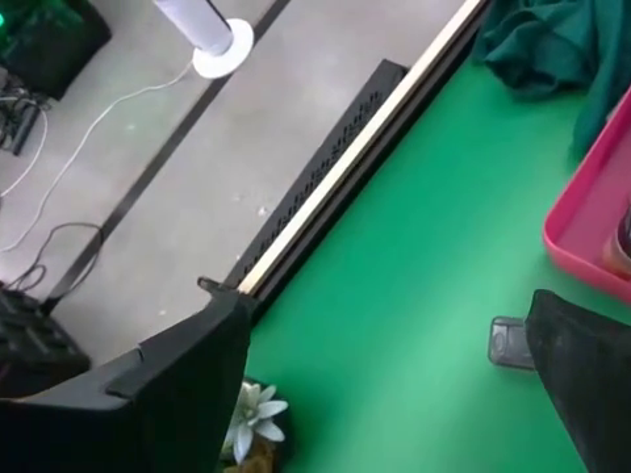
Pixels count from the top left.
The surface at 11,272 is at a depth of 2106 mm.
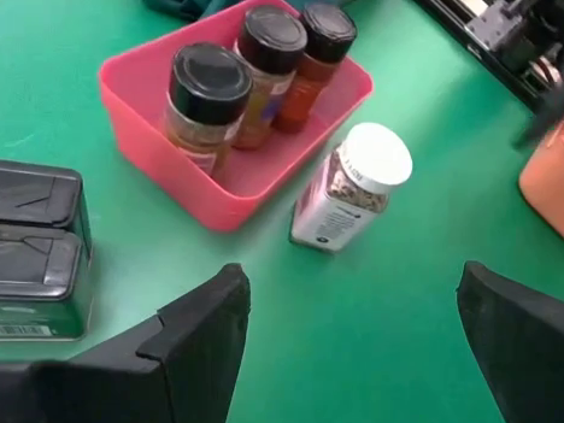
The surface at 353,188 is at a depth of 231 mm.
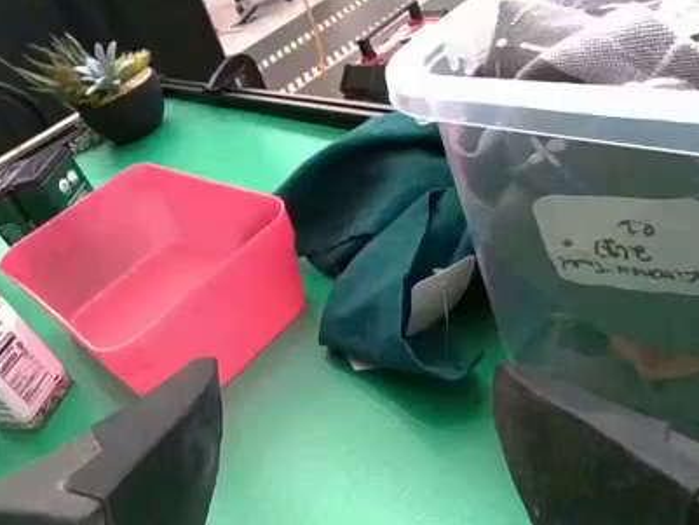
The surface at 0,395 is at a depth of 302 mm.
